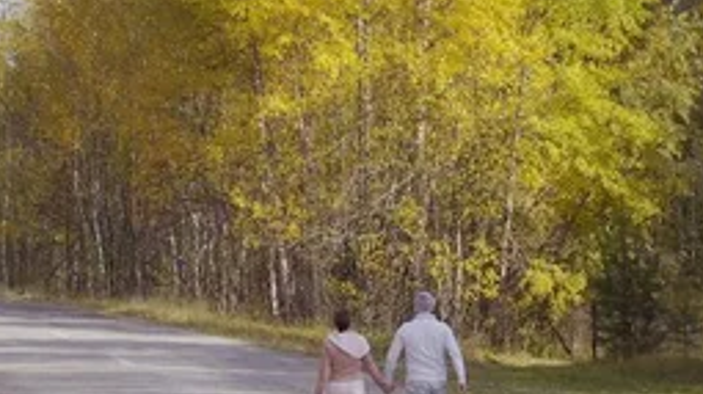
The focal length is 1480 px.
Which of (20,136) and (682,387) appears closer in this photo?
(682,387)

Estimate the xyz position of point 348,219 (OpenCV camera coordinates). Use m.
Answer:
(-0.05, 0.44, 29.36)

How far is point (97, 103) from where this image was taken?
42.5 metres

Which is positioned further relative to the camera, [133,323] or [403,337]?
[133,323]

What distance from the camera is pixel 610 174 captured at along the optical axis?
29925mm

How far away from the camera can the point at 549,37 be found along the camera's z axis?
2986 centimetres

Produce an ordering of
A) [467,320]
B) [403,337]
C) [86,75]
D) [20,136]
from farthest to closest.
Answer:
[20,136] → [86,75] → [467,320] → [403,337]

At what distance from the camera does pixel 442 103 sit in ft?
91.3

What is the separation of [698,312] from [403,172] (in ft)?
34.5

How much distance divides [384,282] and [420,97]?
164 inches

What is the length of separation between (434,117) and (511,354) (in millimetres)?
5341

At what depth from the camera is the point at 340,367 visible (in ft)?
45.8

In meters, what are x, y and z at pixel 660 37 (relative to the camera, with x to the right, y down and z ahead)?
(7.05, -3.65, 33.51)

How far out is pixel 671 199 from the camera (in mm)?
34035

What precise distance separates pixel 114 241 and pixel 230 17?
60.2ft

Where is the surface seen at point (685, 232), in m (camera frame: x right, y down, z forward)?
(7.92, 0.85, 34.74)

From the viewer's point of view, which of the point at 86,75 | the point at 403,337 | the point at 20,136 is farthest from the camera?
the point at 20,136

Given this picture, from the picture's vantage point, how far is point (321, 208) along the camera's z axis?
97.9ft

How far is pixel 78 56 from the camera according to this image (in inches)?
1644

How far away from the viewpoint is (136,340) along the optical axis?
92.9 feet

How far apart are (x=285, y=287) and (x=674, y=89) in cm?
999

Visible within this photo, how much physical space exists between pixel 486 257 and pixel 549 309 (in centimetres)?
456

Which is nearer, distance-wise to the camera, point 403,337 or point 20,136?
point 403,337
